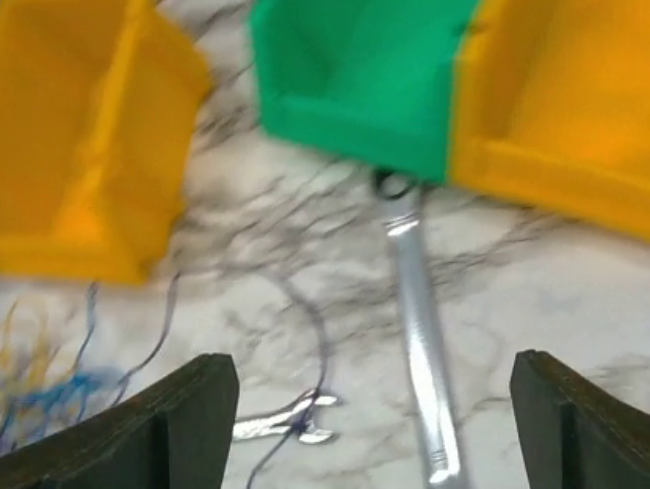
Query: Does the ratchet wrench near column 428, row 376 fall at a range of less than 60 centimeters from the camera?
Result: yes
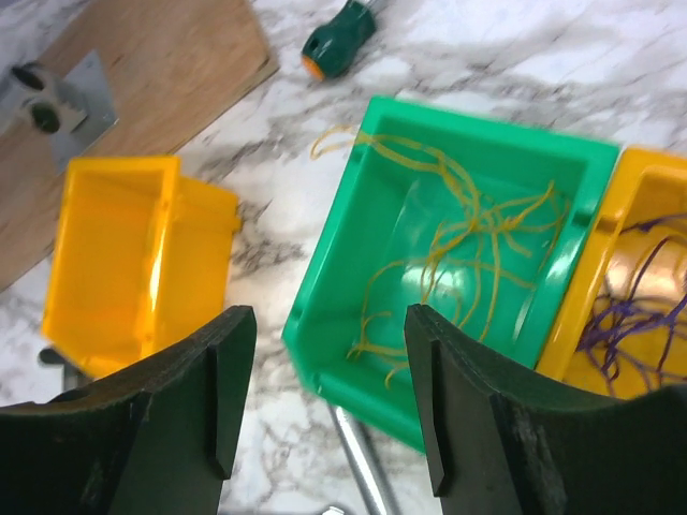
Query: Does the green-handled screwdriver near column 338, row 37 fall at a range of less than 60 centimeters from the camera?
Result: yes
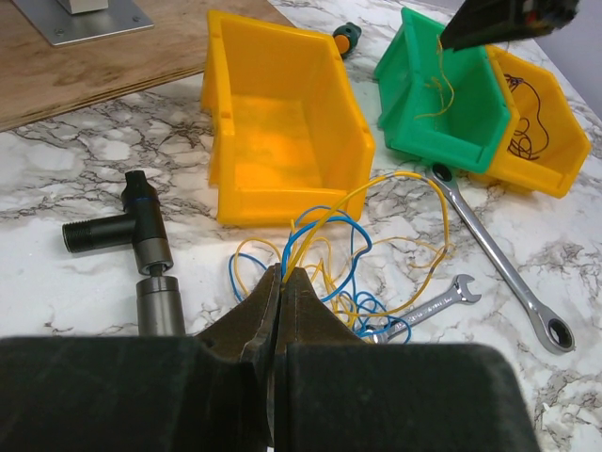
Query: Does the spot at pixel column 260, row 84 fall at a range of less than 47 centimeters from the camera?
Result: yes
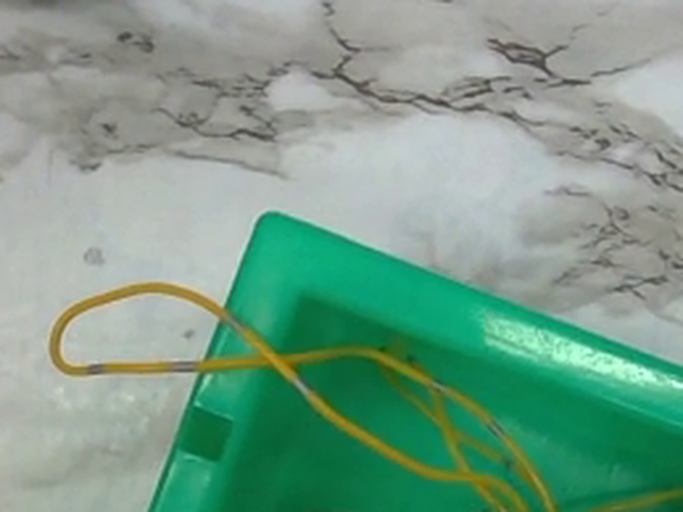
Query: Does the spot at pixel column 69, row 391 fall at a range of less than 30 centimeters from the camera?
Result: yes
